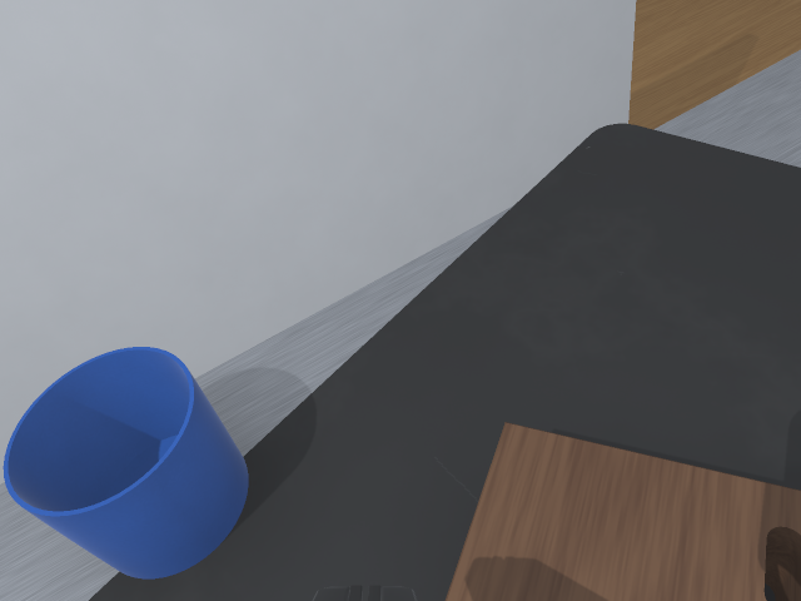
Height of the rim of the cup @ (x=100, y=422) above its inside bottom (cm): 4.4 cm
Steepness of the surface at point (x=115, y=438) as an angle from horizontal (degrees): 88 degrees
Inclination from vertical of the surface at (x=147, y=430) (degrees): 3 degrees
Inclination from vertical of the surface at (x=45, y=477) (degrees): 2 degrees
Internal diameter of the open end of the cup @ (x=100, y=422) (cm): 5.1 cm
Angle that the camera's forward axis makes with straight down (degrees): 45 degrees
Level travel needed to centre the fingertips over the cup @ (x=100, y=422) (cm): 10.4 cm
